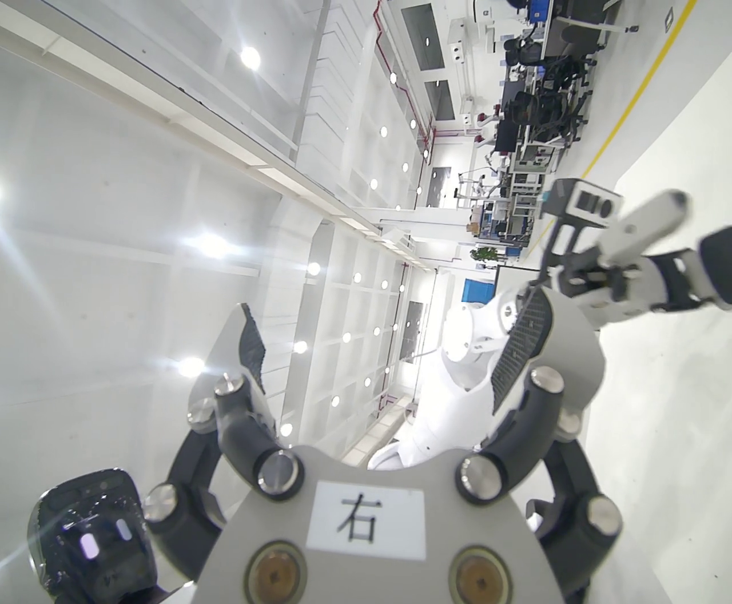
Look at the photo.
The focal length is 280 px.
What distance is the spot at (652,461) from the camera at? Depth: 329 mm.
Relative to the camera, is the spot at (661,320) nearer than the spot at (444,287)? Yes
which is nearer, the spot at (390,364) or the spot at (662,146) The closer one is the spot at (662,146).
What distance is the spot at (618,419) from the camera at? About 439 mm.
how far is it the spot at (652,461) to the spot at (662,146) Roughly 461 mm.
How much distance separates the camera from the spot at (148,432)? Roughly 2836 mm from the viewpoint.
